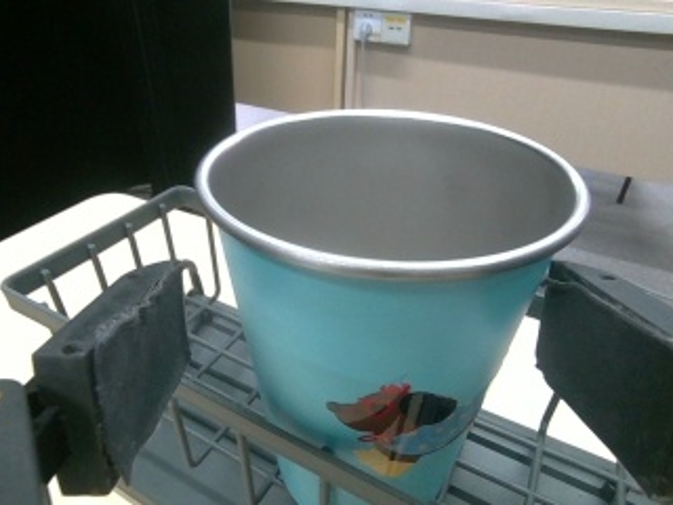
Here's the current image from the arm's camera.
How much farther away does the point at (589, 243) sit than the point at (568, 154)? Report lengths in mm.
by 281 mm

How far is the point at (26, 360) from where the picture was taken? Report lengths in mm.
The depth is 261 mm.

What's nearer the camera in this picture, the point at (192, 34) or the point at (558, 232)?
Should be the point at (558, 232).

